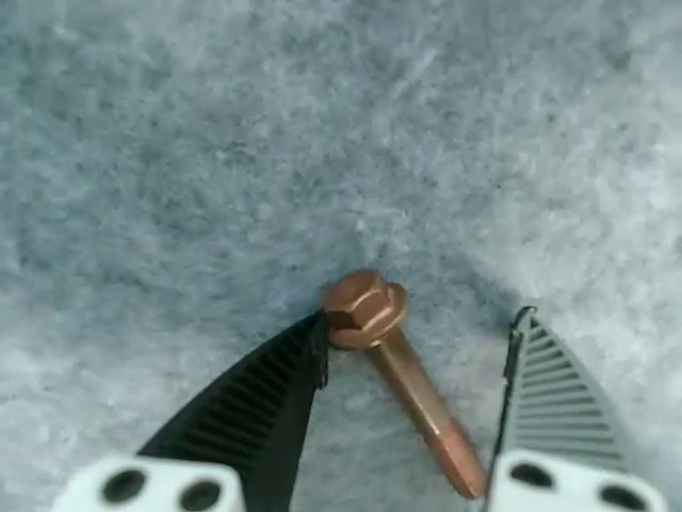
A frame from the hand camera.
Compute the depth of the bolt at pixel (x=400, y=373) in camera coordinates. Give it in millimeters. About 121 mm.
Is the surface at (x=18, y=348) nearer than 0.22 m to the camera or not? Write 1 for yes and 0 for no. 1
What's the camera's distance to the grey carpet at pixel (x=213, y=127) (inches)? About 4.3 in from the camera.
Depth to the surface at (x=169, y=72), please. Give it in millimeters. Depth: 105 mm.
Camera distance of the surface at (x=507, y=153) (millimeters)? 118 mm from the camera.
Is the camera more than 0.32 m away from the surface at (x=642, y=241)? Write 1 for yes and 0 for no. 0
